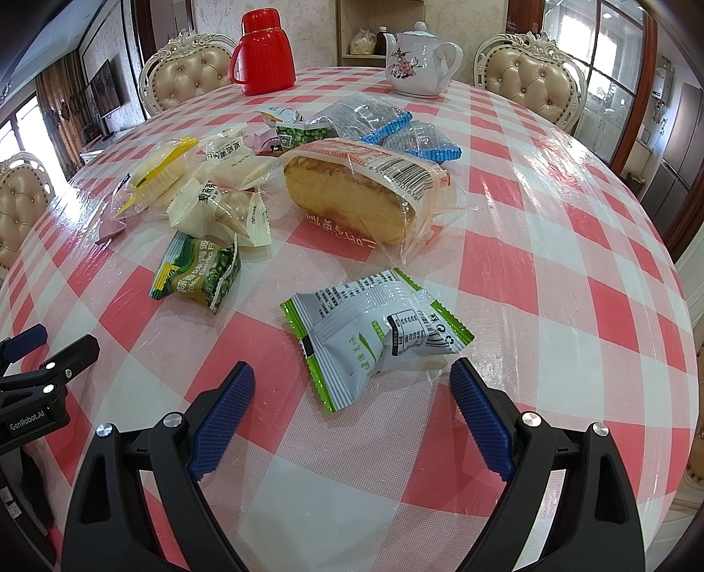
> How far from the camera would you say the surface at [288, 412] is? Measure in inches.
About 4.3 in from the camera.
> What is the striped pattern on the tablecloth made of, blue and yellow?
It's checked, in red and white.
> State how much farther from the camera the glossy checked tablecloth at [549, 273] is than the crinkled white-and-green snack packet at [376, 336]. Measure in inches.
About 2.1 in.
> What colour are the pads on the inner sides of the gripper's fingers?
The pads are dark blue.
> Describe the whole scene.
A robot gripper reaches over a covered dining table scattered with individually wrapped snacks. A jug and a floral-patterned pot stand towards the far side, with ornate tufted chairs around the table. Glass-paned doors and a shelf niche are visible in the room behind.
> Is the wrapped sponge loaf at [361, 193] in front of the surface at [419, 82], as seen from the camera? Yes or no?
yes
